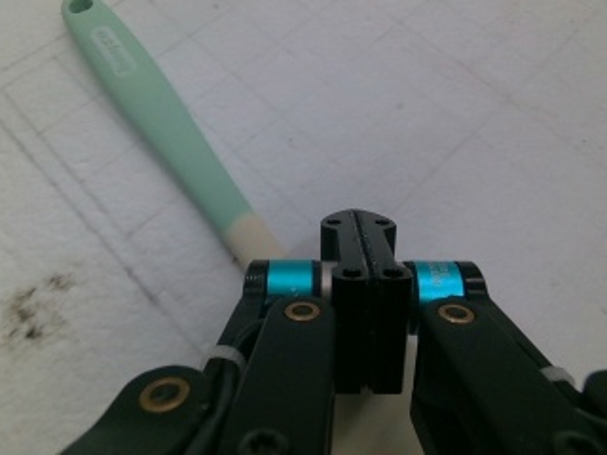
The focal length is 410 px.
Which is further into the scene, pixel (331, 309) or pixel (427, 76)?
Pixel (427, 76).
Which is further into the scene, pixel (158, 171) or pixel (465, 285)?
Pixel (158, 171).
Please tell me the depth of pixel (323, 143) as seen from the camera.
12.9 centimeters.
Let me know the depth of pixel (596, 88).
13.7 centimeters.
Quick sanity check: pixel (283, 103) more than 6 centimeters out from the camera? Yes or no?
Yes.
